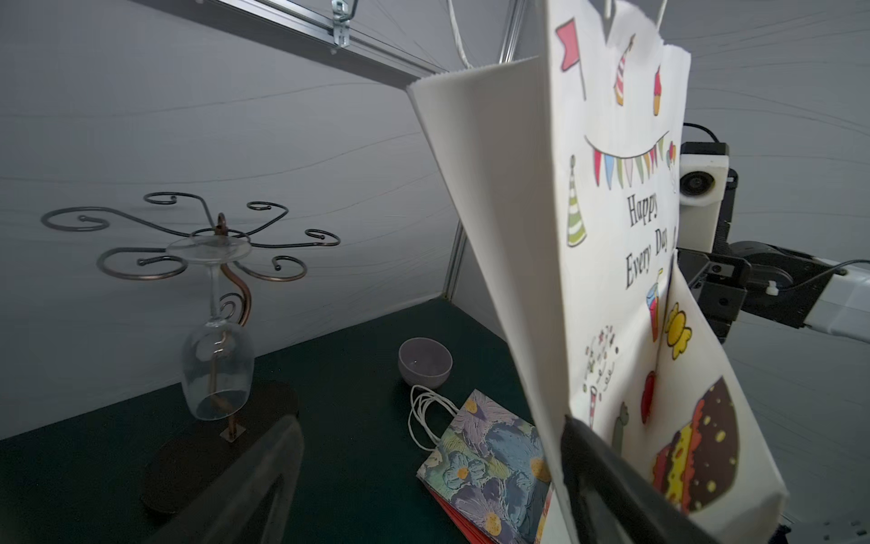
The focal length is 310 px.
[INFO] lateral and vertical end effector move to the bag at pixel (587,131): right 0.051 metres / up 0.079 metres
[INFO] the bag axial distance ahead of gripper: 0.045 metres
